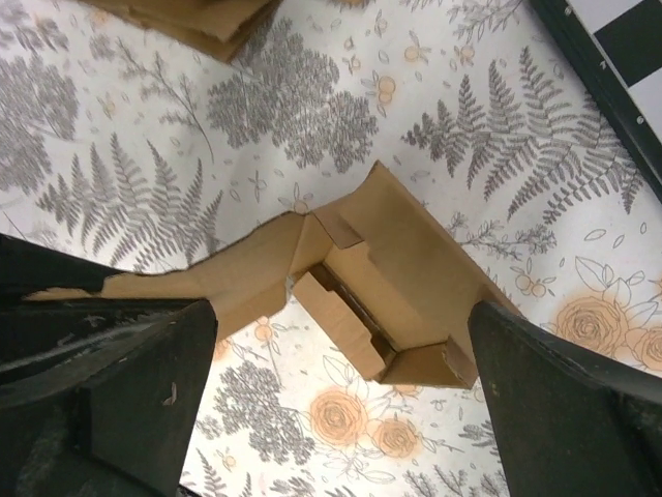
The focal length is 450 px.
Prompt: How far is it from the spot at (279, 466) over to the spot at (17, 322), in inches? Answer in JSON.
Response: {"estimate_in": 9.3}

Prompt: Say the depth of the spot at (17, 322). (in inches) Answer in JSON.
Response: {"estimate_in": 5.3}

Prompt: Please report the distance between the lens and the spot at (83, 238). (in inches) Answer in JSON.
Response: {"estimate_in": 13.6}

